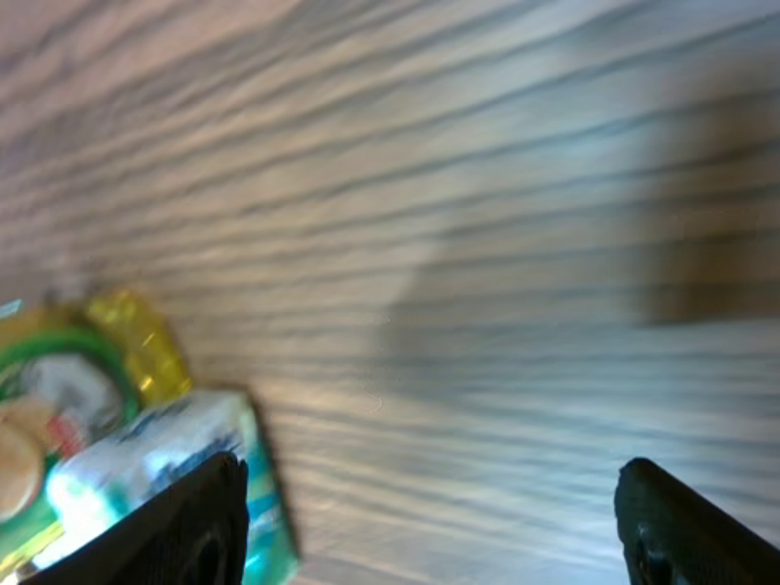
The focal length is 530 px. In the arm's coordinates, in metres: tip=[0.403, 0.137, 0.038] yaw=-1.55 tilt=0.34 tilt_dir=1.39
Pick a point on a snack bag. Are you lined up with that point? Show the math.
Snack bag: pixel (36, 395)
Spot straight below the gripper: (506, 367)
Gap right in the image ≈ -0.118 m
Gap up in the image ≈ -0.010 m
Image right, in the arm's axes = (cos(yaw), sin(yaw)) = (cos(-1.55), sin(-1.55)) = (0.021, -1.000)
Image up, in the arm's axes = (-sin(yaw), cos(yaw)) = (1.000, 0.021)
Move = gap right · image right + gap up · image up = -0.118 · (0.021, -1.000) + (-0.010) · (1.000, 0.021) = (-0.012, 0.118) m
Target = tip + move = (0.403, 0.137) + (-0.012, 0.118) = (0.391, 0.255) m
Distance to move = √((-0.012)² + 0.118²) = 0.119 m
Lined up (within 0.02 m)? 0.119 ≥ 0.02, so no
